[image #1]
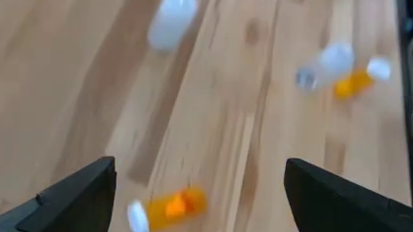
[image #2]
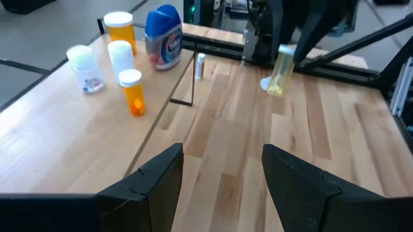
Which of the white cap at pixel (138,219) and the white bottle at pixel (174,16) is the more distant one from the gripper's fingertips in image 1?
the white bottle
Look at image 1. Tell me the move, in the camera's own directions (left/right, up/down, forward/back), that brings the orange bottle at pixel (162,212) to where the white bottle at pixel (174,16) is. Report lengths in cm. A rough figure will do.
1 centimeter to the right, 17 centimeters up and 2 centimeters forward
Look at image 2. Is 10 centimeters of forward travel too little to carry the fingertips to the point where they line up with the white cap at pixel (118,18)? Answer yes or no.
yes
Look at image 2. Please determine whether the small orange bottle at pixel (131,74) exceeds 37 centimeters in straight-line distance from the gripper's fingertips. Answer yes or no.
no
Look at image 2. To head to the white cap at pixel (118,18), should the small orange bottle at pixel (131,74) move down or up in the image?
up
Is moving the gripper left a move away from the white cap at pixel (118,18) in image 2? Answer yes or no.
no
